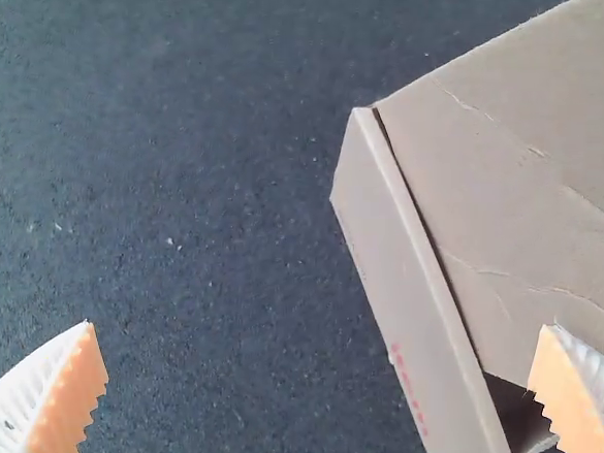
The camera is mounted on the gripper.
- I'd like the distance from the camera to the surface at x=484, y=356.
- The depth of the surface at x=484, y=356 is 0.155 m.
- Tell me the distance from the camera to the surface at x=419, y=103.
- The image puts the surface at x=419, y=103 at a depth of 0.154 m.
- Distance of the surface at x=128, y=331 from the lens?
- Looking through the camera, the surface at x=128, y=331 is about 0.239 m away.
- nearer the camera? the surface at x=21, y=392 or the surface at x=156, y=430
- Of the surface at x=156, y=430 and the surface at x=21, y=392, the one nearer the lens is the surface at x=21, y=392.
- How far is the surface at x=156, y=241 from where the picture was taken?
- The depth of the surface at x=156, y=241 is 0.253 m.
